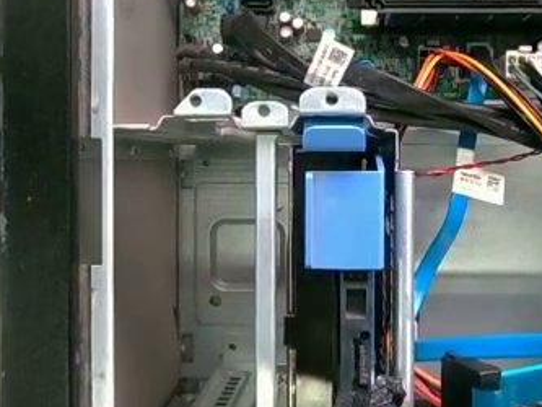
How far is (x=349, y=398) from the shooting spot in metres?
0.173

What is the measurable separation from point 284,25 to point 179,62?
0.174 feet

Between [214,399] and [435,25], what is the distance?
0.640ft

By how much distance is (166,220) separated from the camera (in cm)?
31.1

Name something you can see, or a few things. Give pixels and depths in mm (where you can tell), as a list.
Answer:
- disk [342, 218]: 170 mm
- blue data cable [480, 186]

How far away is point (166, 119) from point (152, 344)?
134mm

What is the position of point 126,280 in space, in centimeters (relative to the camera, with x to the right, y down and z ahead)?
(-5.4, 2.9, 24.9)

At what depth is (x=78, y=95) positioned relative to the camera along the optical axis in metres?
0.162

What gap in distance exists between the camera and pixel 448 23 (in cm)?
28.8

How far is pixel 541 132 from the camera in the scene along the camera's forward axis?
0.245m

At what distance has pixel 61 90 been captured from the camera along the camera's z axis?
0.159 m

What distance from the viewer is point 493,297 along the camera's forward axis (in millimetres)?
321

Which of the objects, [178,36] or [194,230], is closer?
[178,36]

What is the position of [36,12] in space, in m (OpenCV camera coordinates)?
(-0.057, -0.046, 0.158)

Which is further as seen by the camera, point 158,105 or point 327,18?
point 327,18

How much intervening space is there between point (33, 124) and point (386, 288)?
101mm

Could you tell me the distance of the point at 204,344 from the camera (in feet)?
1.094
